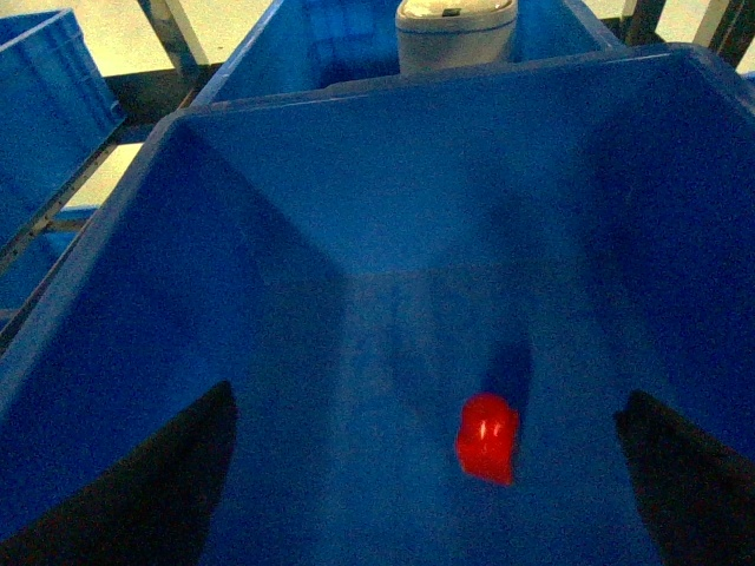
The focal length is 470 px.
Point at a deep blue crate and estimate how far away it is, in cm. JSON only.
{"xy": [296, 236], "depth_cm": 40.1}
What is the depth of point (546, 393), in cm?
33.5
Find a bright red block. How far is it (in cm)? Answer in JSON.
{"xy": [486, 438], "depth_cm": 27.0}
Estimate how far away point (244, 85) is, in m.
0.443
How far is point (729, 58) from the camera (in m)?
0.641
